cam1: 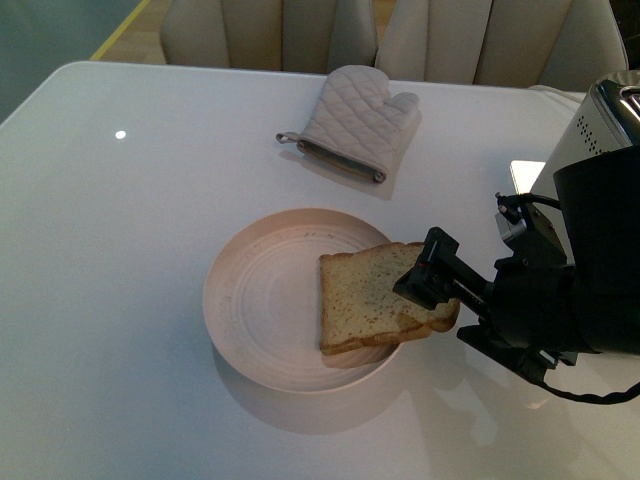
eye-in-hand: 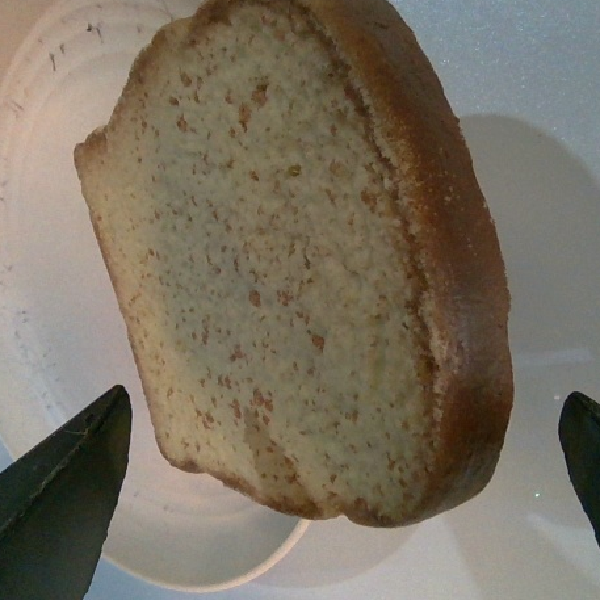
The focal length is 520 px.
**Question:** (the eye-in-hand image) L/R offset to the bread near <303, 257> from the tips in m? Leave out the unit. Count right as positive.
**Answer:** -0.008

